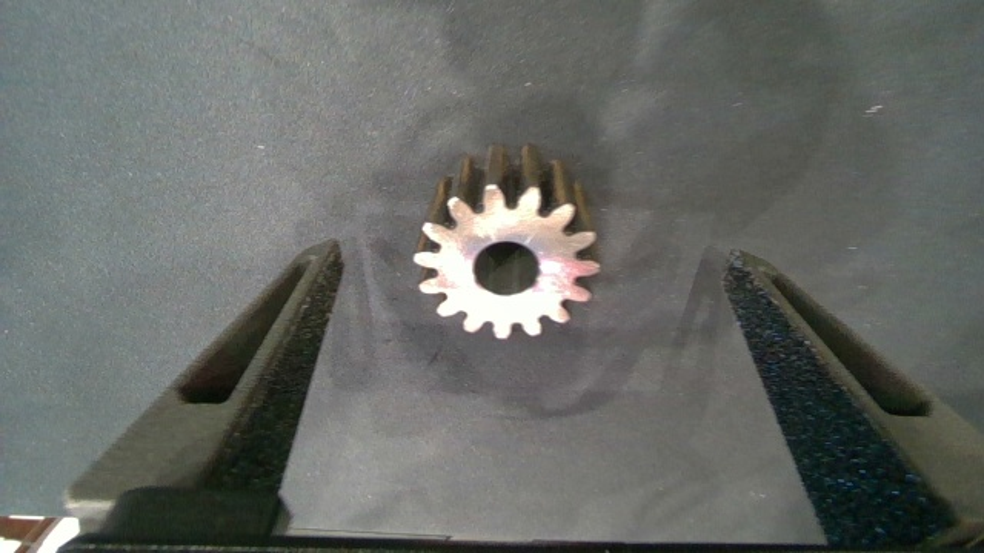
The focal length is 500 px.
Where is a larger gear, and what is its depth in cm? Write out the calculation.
Location: (497, 225)
Opposite edges: (429, 268), (577, 253)
Apparent size = sqrt((577 - 429)^2 + (268 - 253)^2) = 149 px
Actual size ≈ 3.4 cm
Depth = focal length * actual size / apparent size = 500 * 3.4 / 149 = 11.4 cm
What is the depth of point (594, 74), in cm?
11.3
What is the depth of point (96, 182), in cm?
13.1
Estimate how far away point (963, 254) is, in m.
0.138
